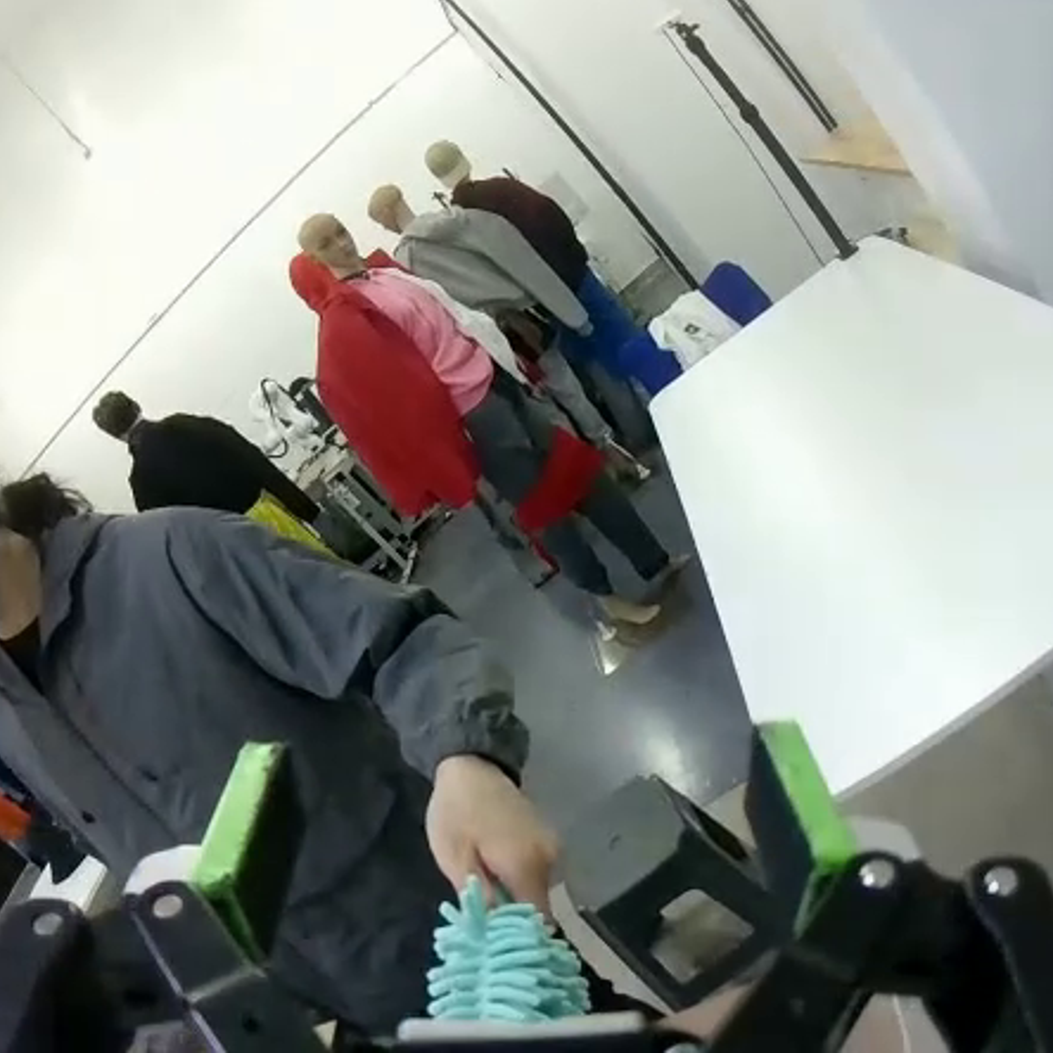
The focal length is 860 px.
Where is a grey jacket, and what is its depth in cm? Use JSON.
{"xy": [473, 252], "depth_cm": 324.3}
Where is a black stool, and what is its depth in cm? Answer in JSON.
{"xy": [646, 850], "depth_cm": 139.1}
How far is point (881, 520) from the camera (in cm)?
88.7
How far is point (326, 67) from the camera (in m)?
3.77
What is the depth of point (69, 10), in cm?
354.4
